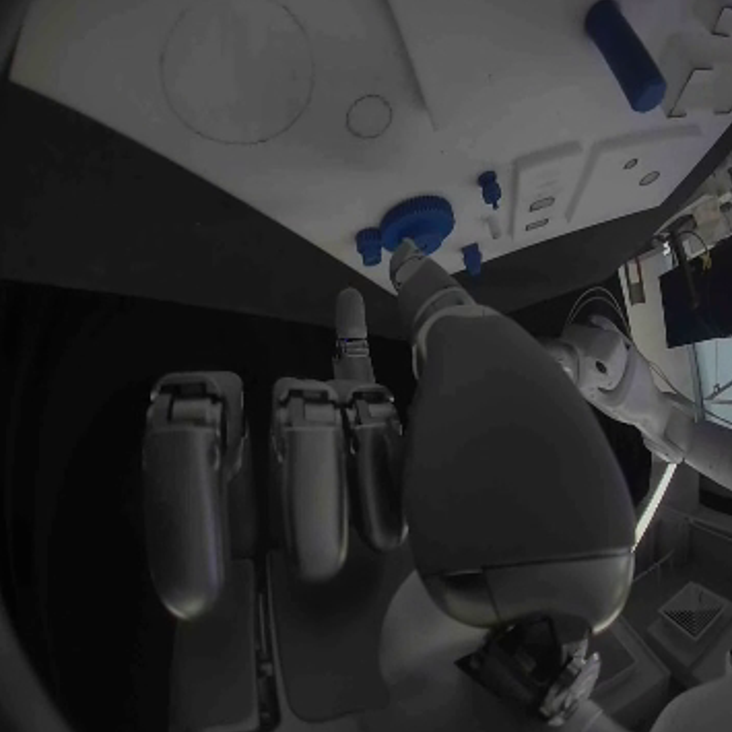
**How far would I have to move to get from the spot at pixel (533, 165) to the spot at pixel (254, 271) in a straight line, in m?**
Estimated: 0.235 meters.

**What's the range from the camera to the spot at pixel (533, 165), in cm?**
Roughly 14.7 centimeters.

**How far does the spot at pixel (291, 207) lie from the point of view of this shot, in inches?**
About 6.5 inches.

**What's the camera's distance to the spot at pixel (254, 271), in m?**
0.237 meters.

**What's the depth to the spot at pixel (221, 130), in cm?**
10.2 centimeters, roughly.

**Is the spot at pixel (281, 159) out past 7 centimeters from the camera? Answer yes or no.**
yes

